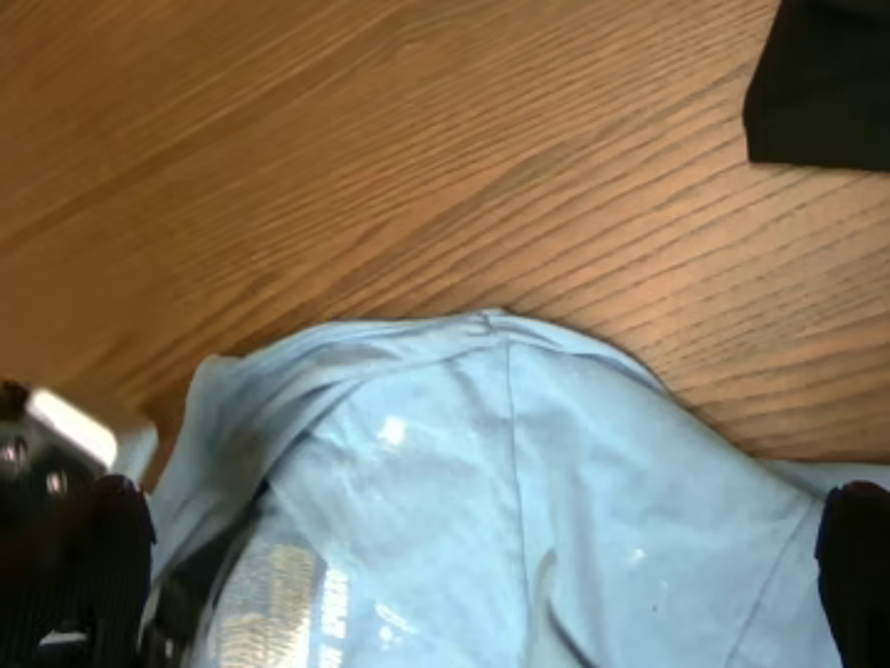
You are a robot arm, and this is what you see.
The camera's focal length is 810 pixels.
For the blue shirt at (515, 508), what's the left/right correction for the gripper? I need it in centimeters. Answer in JSON. Positive means right. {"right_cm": 1.4}
In this picture, how far from the camera is the blue shirt at (515, 508)? I need it in centimeters. Answer in JSON. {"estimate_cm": 37.7}
